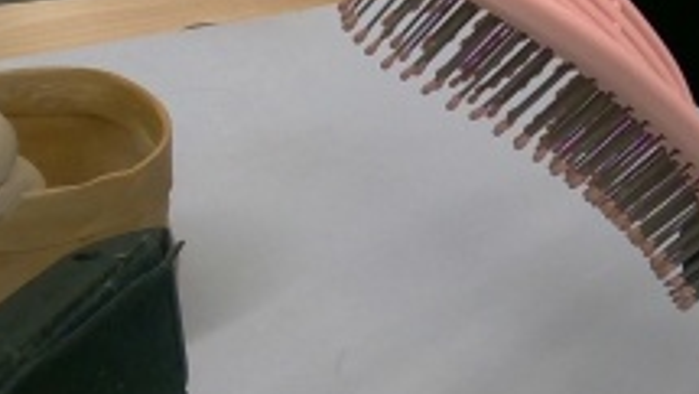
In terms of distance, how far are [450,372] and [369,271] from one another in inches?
2.35

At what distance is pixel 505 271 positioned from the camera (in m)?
0.323

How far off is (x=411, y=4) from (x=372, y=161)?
236 millimetres

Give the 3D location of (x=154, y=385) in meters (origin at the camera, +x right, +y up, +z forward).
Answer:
(-0.022, -0.022, 0.085)

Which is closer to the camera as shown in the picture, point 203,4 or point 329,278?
point 329,278

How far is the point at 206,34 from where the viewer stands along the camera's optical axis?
17.61 inches

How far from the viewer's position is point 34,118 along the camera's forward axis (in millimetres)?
257

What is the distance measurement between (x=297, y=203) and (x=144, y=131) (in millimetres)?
101

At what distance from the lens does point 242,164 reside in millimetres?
356

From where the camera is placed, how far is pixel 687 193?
149 mm

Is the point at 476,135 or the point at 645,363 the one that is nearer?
the point at 645,363

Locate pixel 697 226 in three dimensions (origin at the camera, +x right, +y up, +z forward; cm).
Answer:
(8.1, -0.7, 15.5)

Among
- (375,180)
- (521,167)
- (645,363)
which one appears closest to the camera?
(645,363)

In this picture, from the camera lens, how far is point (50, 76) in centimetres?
25.2

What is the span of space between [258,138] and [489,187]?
0.123 metres

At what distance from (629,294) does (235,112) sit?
224 millimetres

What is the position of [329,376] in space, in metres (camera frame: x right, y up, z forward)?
(-0.006, -0.067, 0.265)

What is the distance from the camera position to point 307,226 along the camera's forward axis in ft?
1.077

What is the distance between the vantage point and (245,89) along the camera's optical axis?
40.8 cm

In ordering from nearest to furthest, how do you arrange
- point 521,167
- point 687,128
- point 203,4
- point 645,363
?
point 687,128 < point 645,363 < point 521,167 < point 203,4

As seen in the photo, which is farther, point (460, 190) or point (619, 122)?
point (460, 190)

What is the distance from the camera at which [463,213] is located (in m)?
0.352

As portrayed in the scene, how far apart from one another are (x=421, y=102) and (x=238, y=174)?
0.431ft
